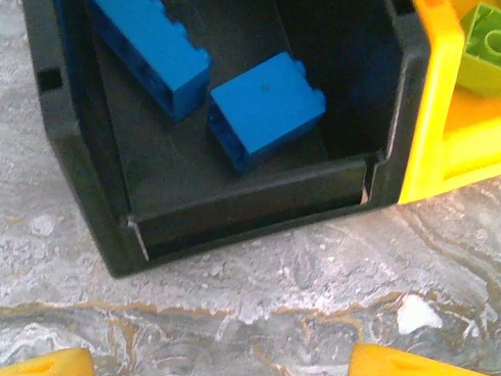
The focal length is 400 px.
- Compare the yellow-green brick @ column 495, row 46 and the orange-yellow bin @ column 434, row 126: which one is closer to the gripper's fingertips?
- the orange-yellow bin
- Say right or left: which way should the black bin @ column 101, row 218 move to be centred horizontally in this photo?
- right
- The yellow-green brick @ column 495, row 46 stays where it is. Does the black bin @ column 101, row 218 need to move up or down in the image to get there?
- up
